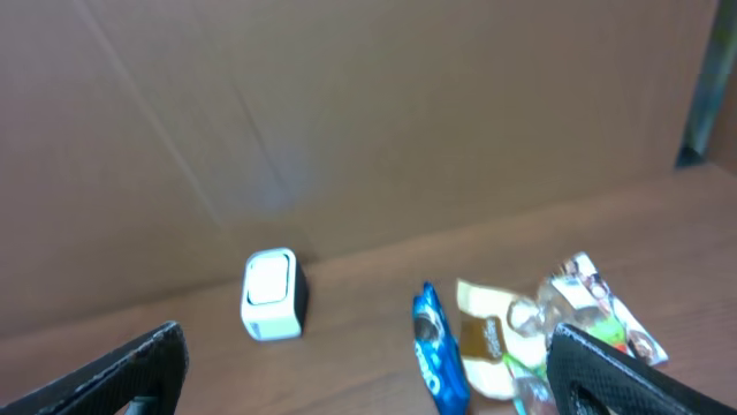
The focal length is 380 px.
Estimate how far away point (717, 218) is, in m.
0.560
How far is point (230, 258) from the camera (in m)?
0.728
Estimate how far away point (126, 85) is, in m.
0.534
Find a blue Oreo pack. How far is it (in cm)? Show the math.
Pixel: (435, 346)
Edges: (417, 356), (456, 345)
Apparent size = √((456 − 417)² + (356 − 345)²) = 41 px
True size ≈ 5.4 cm
Distance from the camera = focal length × true size / apparent size = 380 × 5.4 / 41 = 50.0 cm
